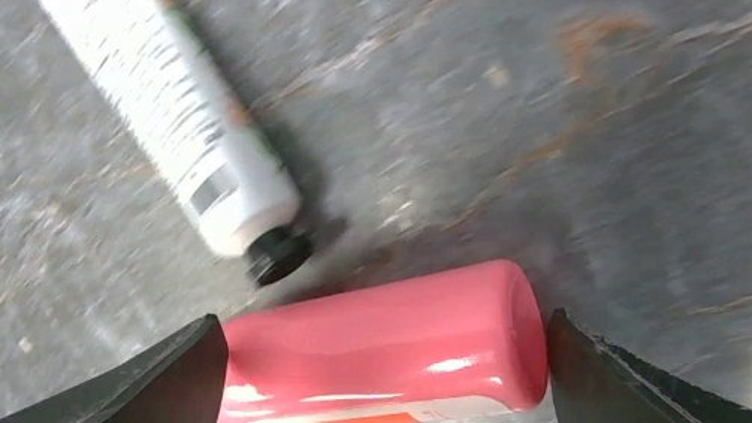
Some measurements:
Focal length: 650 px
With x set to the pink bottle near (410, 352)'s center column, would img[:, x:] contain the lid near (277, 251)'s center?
no
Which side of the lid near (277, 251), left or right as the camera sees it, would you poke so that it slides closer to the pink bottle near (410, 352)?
left
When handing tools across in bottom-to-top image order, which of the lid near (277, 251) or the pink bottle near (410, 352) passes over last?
the lid
